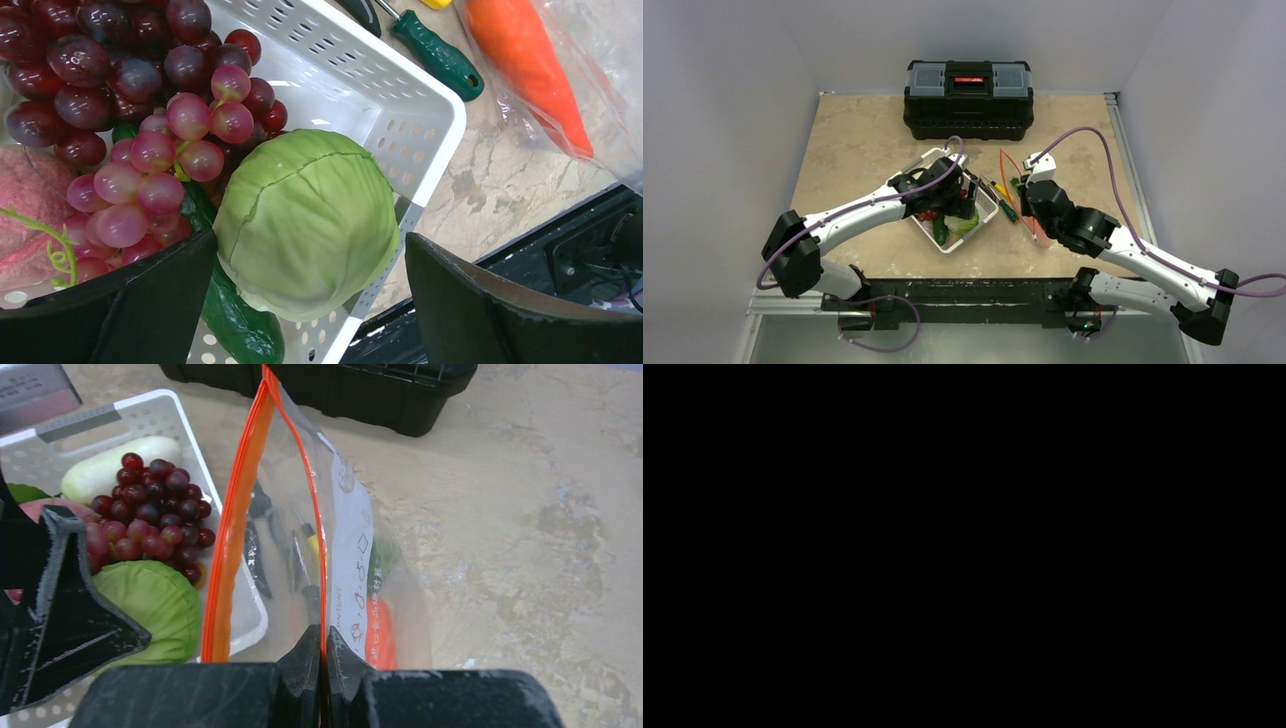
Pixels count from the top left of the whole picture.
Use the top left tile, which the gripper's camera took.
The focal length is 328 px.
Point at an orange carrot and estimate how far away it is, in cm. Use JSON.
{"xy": [527, 64], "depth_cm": 26.5}
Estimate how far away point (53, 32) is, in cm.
13.1
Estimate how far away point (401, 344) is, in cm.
32.5
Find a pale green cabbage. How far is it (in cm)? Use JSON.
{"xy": [307, 220], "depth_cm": 13.1}
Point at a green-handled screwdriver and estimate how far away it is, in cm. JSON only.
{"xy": [435, 55], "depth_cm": 24.0}
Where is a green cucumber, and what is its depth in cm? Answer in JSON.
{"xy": [236, 319], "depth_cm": 18.0}
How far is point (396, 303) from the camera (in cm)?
31.5
